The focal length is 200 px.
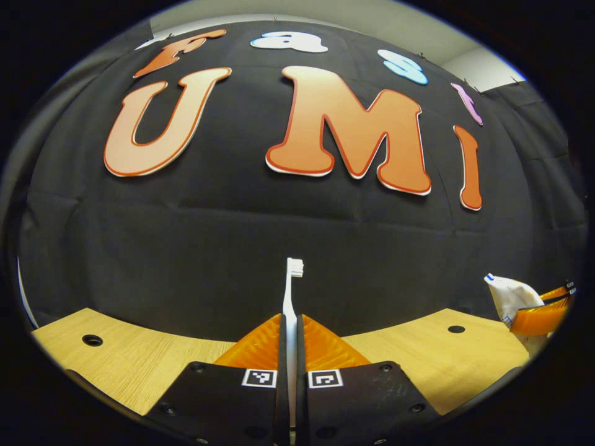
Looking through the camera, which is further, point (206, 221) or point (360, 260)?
point (360, 260)

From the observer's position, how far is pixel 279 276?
1.157ft

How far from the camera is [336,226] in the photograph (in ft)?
1.21

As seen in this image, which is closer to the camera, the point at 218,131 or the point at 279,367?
the point at 279,367

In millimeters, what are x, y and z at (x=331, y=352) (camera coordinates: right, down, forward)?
(18, 74, 79)

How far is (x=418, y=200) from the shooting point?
0.41m

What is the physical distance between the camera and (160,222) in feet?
1.00

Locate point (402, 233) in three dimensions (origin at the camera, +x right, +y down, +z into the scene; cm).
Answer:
(24.3, 2.5, 41.2)

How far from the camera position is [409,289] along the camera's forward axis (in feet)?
1.42

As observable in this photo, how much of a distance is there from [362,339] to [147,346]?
0.50 meters

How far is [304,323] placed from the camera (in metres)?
0.12

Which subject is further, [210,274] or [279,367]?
[210,274]

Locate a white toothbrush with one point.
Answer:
(290, 309)

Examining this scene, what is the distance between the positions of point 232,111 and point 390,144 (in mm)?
336

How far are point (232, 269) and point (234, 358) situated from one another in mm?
279

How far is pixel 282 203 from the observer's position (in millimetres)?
346

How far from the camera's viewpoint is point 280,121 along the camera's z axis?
33.7 centimetres

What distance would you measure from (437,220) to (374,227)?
19.5 centimetres
